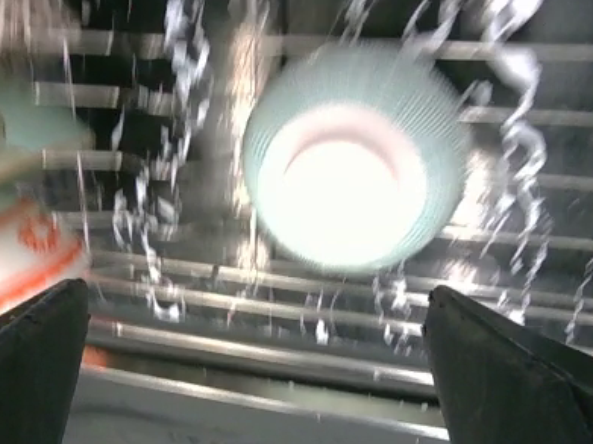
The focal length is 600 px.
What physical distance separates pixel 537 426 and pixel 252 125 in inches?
8.09

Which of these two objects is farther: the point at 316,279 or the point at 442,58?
the point at 316,279

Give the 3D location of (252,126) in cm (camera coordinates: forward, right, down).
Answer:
(27.4, -2.1, -4.4)

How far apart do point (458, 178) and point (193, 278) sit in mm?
188

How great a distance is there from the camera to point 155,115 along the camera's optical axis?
34.7cm

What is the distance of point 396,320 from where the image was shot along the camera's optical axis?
1.183ft

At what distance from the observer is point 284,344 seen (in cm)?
38.7

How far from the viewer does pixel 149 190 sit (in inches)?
14.44

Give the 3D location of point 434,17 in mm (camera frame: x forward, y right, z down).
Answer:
(294, 67, -100)

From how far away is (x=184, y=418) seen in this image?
426 mm

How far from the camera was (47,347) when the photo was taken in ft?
0.396

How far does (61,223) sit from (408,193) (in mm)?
167

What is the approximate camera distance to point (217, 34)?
321 millimetres

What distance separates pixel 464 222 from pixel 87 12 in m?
0.243

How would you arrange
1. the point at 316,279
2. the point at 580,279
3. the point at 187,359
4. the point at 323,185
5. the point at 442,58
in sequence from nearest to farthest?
the point at 323,185, the point at 442,58, the point at 580,279, the point at 316,279, the point at 187,359

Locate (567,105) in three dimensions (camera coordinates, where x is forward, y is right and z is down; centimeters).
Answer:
(29.6, 13.1, -5.7)

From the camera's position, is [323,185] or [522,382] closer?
[522,382]

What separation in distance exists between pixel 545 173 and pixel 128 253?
25.5cm

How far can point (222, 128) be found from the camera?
341mm

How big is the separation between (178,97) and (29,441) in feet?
0.841

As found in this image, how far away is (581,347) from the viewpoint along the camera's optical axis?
0.341 meters

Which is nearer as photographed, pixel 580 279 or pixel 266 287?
pixel 580 279

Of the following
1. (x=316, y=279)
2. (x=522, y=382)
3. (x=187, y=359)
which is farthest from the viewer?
(x=187, y=359)
